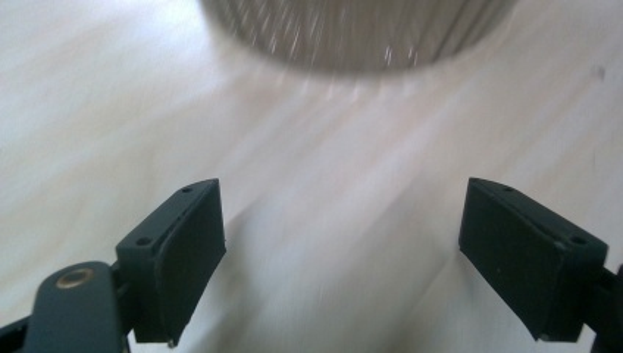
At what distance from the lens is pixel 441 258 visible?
0.110 metres

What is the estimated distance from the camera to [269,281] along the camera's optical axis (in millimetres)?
105

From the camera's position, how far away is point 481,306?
103mm

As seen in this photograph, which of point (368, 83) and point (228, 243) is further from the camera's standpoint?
point (368, 83)

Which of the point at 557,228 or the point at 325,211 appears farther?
the point at 325,211

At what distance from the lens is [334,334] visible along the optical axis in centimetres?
9.9

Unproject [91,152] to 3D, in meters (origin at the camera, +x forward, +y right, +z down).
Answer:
(0.124, -0.086, -0.010)

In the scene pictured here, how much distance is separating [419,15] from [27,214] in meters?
0.189

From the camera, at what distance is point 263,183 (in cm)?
12.0

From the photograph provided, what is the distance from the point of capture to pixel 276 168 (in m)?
0.123

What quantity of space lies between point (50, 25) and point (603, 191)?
0.252 metres

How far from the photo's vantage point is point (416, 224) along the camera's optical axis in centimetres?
11.5

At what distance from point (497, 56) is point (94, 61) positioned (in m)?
0.187

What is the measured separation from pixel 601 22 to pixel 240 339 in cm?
22.2

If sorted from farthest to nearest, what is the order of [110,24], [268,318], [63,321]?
[110,24], [268,318], [63,321]

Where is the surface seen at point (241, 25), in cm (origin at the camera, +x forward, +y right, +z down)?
(15.5, -3.4, -7.4)

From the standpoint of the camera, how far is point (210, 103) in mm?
135
